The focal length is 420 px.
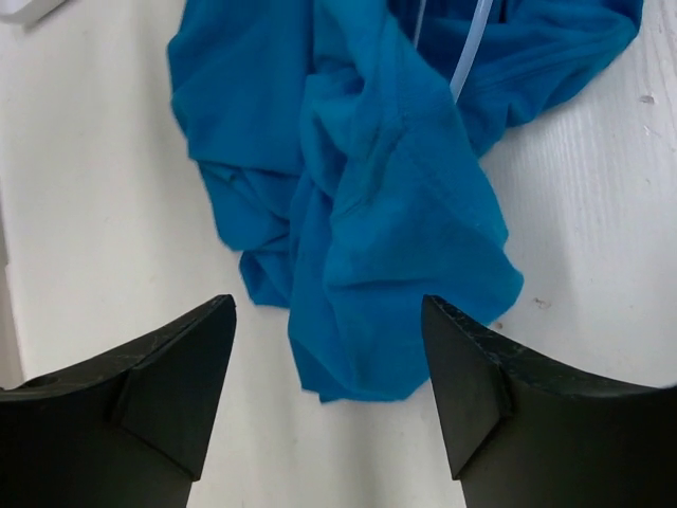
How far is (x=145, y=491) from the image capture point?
8.5 cm

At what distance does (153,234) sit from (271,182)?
16.5 cm

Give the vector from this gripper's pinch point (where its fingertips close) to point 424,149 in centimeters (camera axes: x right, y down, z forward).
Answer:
(3.9, -6.0, 1.6)

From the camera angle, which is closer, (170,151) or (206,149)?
(206,149)

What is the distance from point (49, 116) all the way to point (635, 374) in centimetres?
53.5

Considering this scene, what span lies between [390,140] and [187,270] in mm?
244

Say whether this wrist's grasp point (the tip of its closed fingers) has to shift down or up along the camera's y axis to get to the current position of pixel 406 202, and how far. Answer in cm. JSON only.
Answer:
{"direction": "up", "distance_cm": 4.0}

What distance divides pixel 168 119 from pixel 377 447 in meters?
0.309

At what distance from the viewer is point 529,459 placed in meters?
0.067

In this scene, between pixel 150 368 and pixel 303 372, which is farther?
pixel 303 372

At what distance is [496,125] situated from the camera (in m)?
0.215

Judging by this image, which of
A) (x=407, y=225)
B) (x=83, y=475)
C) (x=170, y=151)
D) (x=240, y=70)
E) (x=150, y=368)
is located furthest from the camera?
(x=170, y=151)

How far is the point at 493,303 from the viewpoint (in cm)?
20.7

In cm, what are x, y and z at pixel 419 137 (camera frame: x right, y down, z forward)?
(3.1, -4.9, 16.4)

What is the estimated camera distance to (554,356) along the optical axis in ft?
0.786

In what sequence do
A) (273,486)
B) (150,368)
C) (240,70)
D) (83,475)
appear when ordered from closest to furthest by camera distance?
(83,475) < (150,368) < (240,70) < (273,486)

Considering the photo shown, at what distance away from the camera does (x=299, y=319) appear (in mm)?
245

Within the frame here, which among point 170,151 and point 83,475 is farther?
point 170,151

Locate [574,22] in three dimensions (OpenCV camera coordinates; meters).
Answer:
(0.118, -0.120, 0.207)

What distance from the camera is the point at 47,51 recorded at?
0.408 metres

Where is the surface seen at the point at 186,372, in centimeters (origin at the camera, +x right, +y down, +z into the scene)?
(-4.0, 2.9, 10.6)

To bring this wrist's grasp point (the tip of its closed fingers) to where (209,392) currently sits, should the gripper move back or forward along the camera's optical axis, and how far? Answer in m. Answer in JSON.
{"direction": "back", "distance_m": 0.025}

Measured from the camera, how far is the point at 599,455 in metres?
0.053

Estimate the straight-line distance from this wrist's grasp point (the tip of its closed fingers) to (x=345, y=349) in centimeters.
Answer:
8.6

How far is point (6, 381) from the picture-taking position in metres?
0.467

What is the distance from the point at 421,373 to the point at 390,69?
0.490 feet

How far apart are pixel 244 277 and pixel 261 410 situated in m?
0.109
